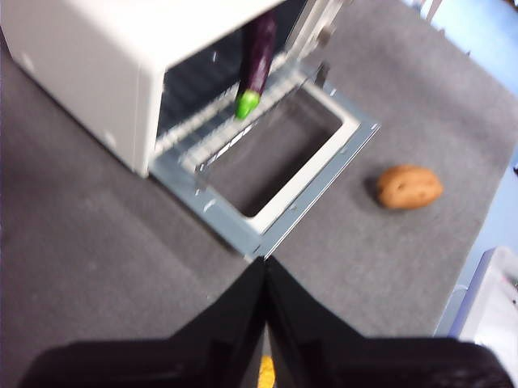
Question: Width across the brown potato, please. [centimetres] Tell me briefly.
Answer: Around 6.0cm, I'd say.

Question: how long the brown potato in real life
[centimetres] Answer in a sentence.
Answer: It's 9.0cm long.

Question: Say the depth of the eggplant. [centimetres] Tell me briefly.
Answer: 41.7cm from the camera.

